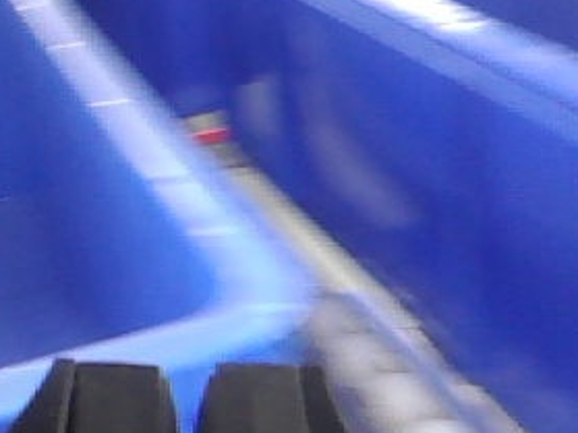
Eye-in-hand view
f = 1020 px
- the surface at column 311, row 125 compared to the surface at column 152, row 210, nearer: surface at column 152, row 210
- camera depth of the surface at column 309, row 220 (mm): 584
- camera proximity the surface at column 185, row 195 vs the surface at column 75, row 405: surface at column 75, row 405
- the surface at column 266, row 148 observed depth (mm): 620
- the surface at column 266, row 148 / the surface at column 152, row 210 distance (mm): 331
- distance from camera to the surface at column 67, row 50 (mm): 391
